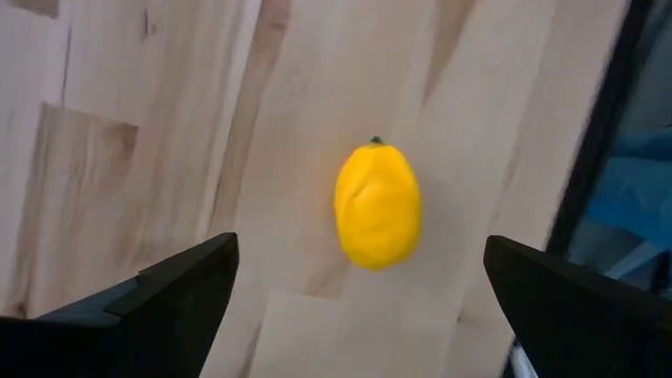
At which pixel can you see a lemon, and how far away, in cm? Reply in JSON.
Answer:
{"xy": [377, 206], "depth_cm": 16.5}

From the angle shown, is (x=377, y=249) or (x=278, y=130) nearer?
(x=377, y=249)

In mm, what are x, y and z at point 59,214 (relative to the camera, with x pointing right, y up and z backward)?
(-143, -12, -172)

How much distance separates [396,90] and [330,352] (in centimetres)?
17.0

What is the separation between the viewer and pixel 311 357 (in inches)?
8.61

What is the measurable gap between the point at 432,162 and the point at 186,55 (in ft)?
0.50

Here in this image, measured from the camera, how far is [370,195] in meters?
0.17

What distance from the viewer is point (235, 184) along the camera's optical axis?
190mm

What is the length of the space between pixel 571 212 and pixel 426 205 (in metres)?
0.12

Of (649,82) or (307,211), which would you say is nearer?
(307,211)

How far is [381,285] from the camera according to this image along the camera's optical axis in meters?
0.22

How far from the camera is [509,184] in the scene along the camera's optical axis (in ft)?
0.75

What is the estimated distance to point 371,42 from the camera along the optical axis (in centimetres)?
19.3

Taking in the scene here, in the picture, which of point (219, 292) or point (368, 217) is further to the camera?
point (368, 217)

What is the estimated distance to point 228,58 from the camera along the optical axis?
7.00 inches

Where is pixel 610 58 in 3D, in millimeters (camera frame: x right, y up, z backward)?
(185, 91, -228)

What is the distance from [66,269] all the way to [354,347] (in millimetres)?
172

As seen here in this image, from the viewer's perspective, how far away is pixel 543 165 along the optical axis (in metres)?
0.23
